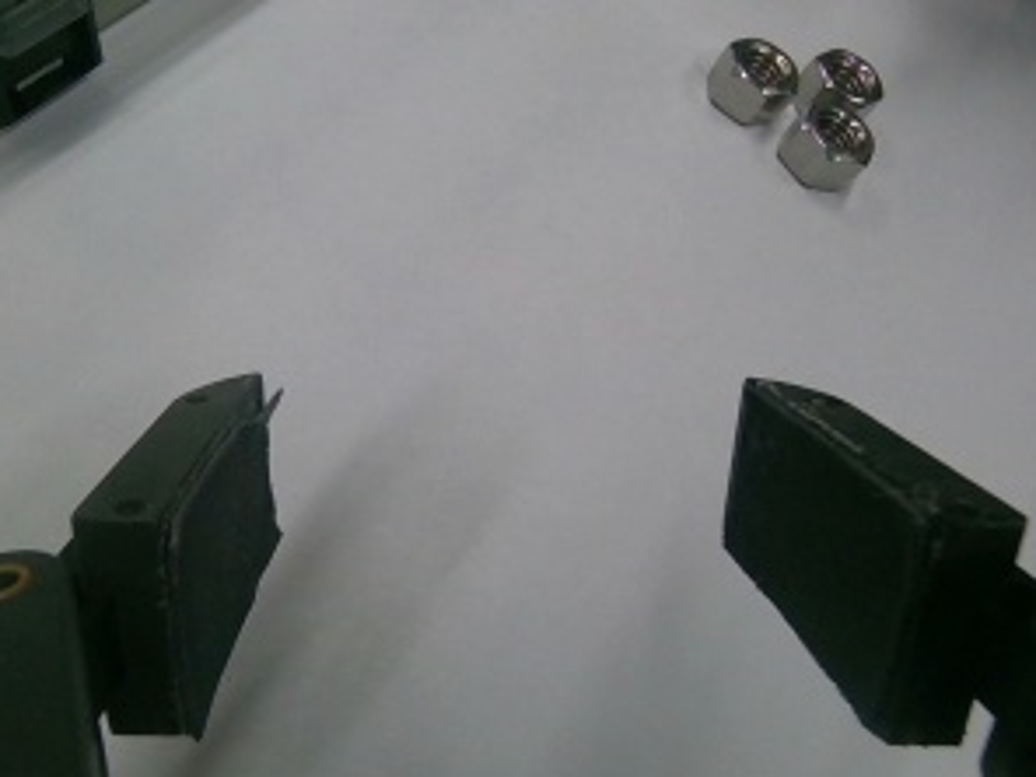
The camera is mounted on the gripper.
Estimate depth: the black latch at pixel (29, 40). 13.8 centimeters
Is the breadth of the steel hex nut at pixel (750, 78) smaller than 4.4 centimeters? Yes
Give the 3D distance separating the steel hex nut at pixel (750, 78) and the black latch at pixel (29, 40). 17.4 centimeters
distance camera the steel hex nut at pixel (750, 78) 20.3 centimeters
